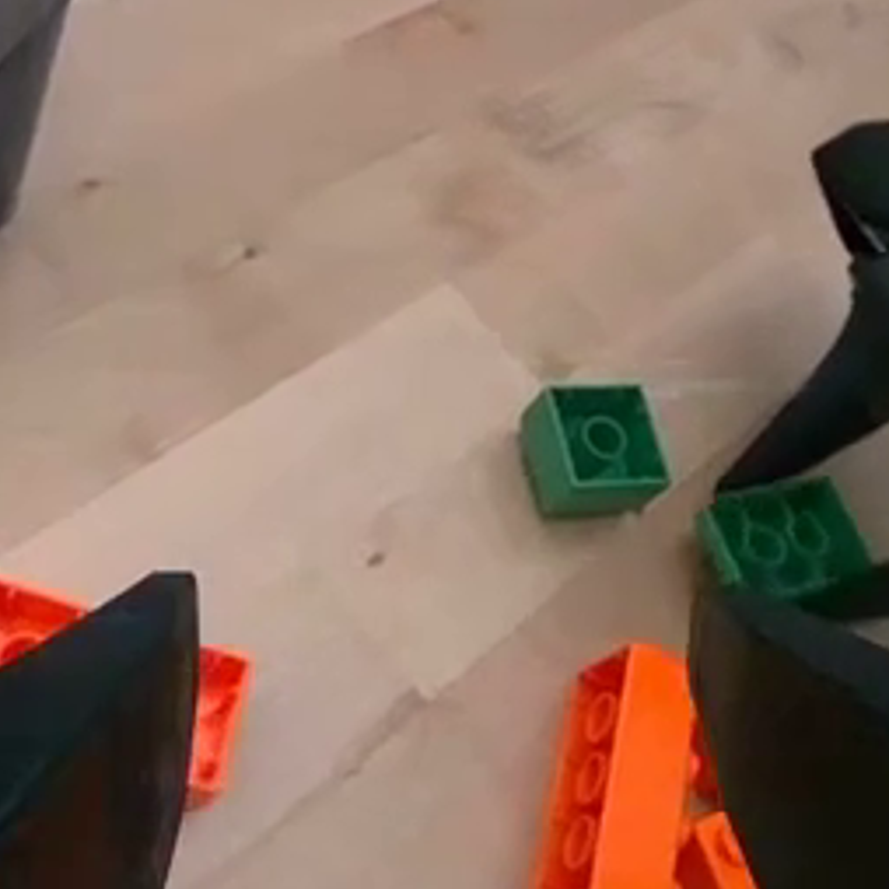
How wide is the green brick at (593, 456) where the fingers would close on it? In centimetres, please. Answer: That'd be about 4 cm.
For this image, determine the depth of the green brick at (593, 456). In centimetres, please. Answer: Looks like 32 cm.
